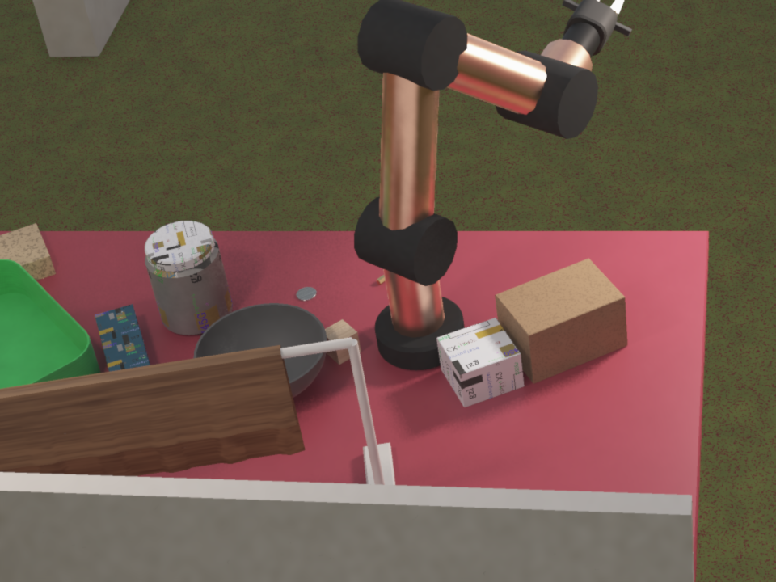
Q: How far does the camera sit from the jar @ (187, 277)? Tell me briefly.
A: About 196 cm.
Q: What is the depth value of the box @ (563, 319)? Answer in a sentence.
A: That's 184 cm.
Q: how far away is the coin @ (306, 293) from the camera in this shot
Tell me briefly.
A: Close to 205 cm.
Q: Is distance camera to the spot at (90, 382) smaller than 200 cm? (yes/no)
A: Yes.
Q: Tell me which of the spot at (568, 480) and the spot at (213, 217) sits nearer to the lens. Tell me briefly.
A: Closer: the spot at (568, 480)
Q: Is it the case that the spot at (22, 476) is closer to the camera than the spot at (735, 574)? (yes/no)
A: Yes.
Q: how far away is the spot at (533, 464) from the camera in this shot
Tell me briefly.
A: Close to 178 cm.
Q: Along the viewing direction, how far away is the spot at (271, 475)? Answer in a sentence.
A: I'd estimate 182 cm.
